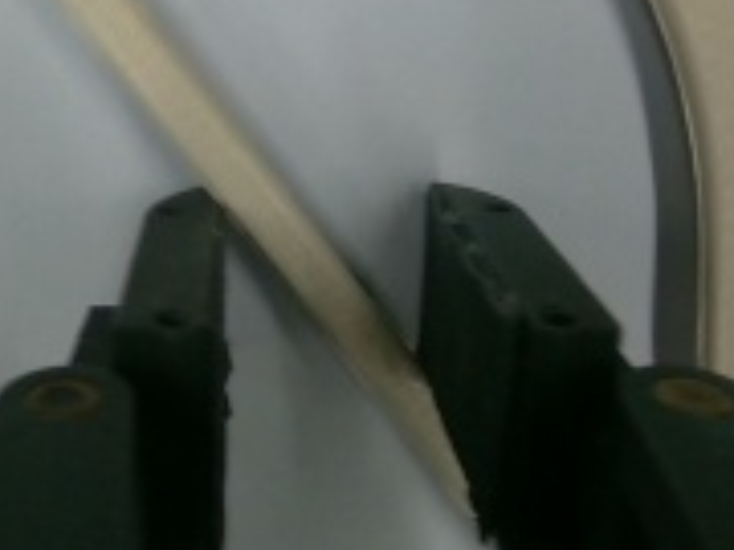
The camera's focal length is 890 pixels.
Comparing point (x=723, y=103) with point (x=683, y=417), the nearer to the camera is point (x=683, y=417).
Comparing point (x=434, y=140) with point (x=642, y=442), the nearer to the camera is point (x=642, y=442).
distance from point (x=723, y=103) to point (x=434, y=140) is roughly 1 inch
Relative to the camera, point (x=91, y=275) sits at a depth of 3 inches.
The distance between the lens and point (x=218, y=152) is 3 inches.
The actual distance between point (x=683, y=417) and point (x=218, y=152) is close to 2 inches.
